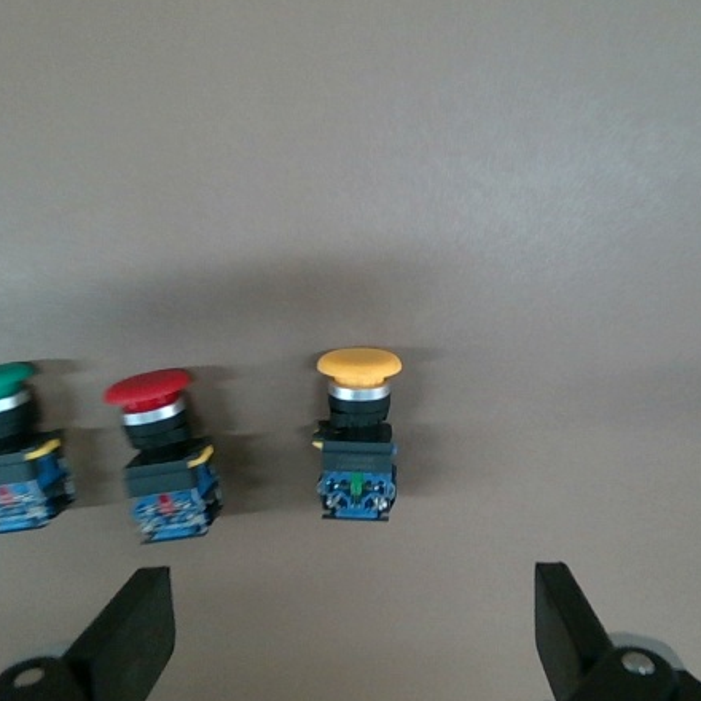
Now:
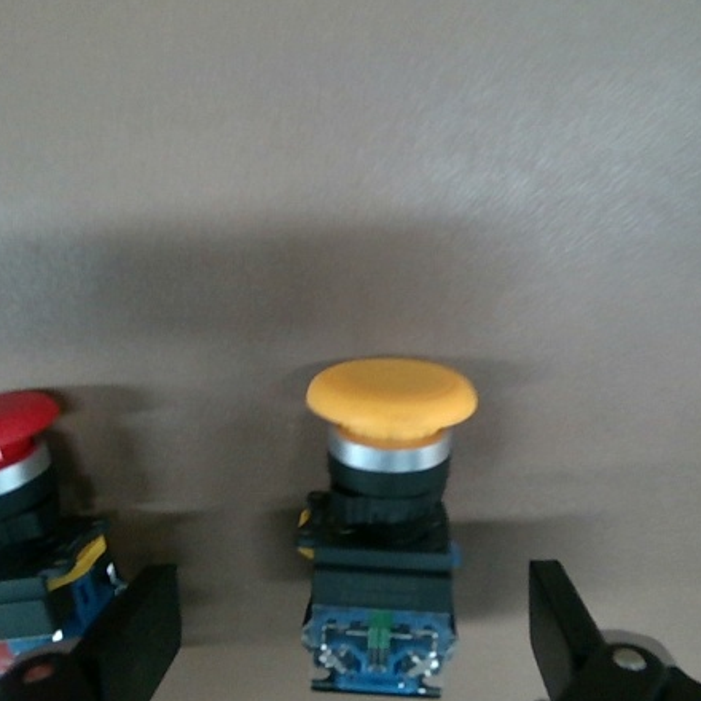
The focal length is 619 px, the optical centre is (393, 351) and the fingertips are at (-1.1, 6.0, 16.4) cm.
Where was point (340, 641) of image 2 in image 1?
[336, 491]
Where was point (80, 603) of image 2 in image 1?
[200, 478]
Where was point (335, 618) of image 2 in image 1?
[333, 478]
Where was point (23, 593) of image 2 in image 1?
[177, 468]
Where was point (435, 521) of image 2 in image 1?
[383, 427]
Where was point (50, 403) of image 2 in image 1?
[184, 375]
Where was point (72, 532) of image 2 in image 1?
[196, 443]
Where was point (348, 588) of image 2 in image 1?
[340, 461]
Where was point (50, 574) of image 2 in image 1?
[189, 459]
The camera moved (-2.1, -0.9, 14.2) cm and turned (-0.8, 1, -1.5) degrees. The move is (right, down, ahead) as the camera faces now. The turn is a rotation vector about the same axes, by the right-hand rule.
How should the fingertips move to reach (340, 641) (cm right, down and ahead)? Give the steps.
Same point in image 1: (336, 491)
Lens distortion: small
Corrected for the turn = (336, 491) rotated by (0.8, -1, 1.5) degrees = (322, 481)
Disparity in y = 481 - 641 = -160 px
Pixels from centre = 481 - 351 = 130 px
Depth = (focal length * move down - pixels from centre * move ahead) / disparity = (619 * (-0.9) - 130 * 14.2) / (-160) = (-557.1 - 1846) / (-160) = -2403.1 / (-160) = 15.0 cm
Right of the camera = (x - centre x) * depth / focal length = (340 - 393) * 15.0 / 619 = -1.3 cm
Down from the camera = (y - centre y) * depth / focal length = (641 - 351) * 15.0 / 619 = 7.0 cm
Offset = (right, down, depth) - fingertips = (-1.3, 7.0, 15.0) - (-1.1, 6.0, 16.4) = (-0.2, 1.0, -1.4) cm
Between the fingers? yes
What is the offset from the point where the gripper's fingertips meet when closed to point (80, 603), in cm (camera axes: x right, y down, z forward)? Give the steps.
Same point in image 1: (200, 478)
Lens distortion: small
Corrected for the turn = (200, 478) rotated by (0.8, -1, 1.5) degrees = (185, 464)
Disparity in y = 464 - 603 = -139 px
Pixels from centre = 464 - 351 = 113 px
Depth = (focal length * move down - pixels from centre * move ahead) / disparity = (619 * (-0.9) - 113 * 14.2) / (-139) = (-557.1 - 1604.6) / (-139) = -2161.7 / (-139) = 15.6 cm
Right of the camera = (x - centre x) * depth / focal length = (80 - 393) * 15.6 / 619 = -7.9 cm
Down from the camera = (y - centre y) * depth / focal length = (603 - 351) * 15.6 / 619 = 6.4 cm
Offset = (right, down, depth) - fingertips = (-7.9, 6.4, 15.6) - (-1.1, 6.0, 16.4) = (-6.8, 0.4, -0.8) cm
Between the fingers? no
